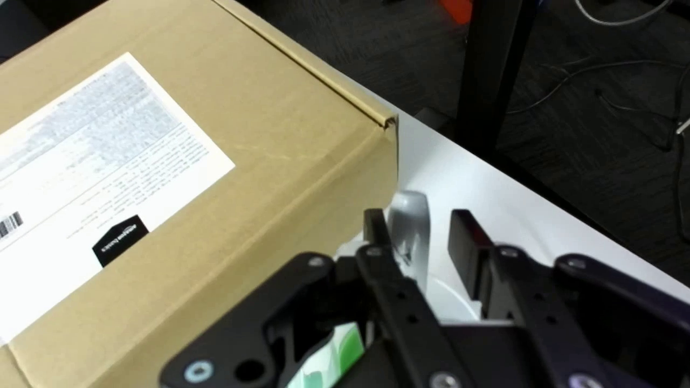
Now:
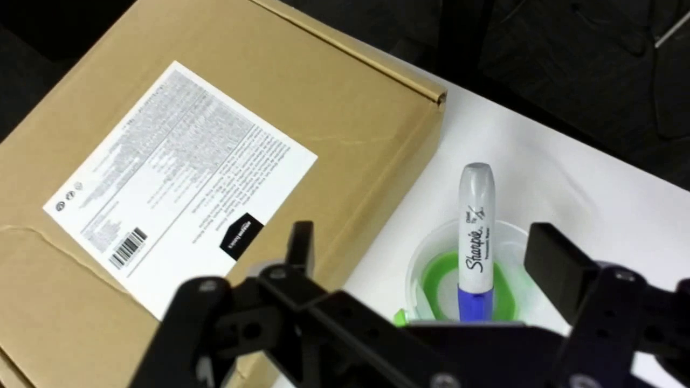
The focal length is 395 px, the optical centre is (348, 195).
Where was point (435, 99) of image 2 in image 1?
[382, 123]
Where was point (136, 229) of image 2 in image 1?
[15, 214]
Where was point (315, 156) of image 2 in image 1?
[232, 165]
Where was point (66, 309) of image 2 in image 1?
out of view
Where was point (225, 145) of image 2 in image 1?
[143, 140]
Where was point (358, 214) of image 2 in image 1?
[259, 236]
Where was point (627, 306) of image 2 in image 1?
on the gripper
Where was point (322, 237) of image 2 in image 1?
[207, 256]
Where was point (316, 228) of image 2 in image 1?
[205, 244]
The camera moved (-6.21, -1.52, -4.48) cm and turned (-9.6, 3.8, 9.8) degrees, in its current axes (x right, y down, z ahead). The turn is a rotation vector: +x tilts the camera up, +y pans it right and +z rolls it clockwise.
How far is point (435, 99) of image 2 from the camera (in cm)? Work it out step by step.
Same point in image 1: (382, 123)
Lens distortion: small
With the camera's turn undone = (382, 123) rotated by (9.6, -3.8, -9.8) degrees = (338, 50)
Disparity in x = 338 - 435 = -97 px
Pixels from centre = 338 - 348 = -10 px
Depth = (focal length * move right - pixels from centre * move ahead) / disparity = (395 * (-6.21) - (-10) * (-4.48)) / (-97) = (-2452.95 - 44.8) / (-97) = -2497.75 / (-97) = 25.8 cm
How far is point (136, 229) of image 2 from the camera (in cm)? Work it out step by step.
Same point in image 1: (15, 214)
Lens distortion: small
With the camera's turn undone = (15, 214) rotated by (9.6, -3.8, -9.8) degrees = (-27, 209)
Disparity in x = -27 - 136 = -163 px
Pixels from centre = -27 - 348 = -375 px
Depth = (focal length * move right - pixels from centre * move ahead) / disparity = (395 * (-6.21) - (-375) * (-4.48)) / (-163) = (-2452.95 - 1680) / (-163) = -4132.95 / (-163) = 25.4 cm
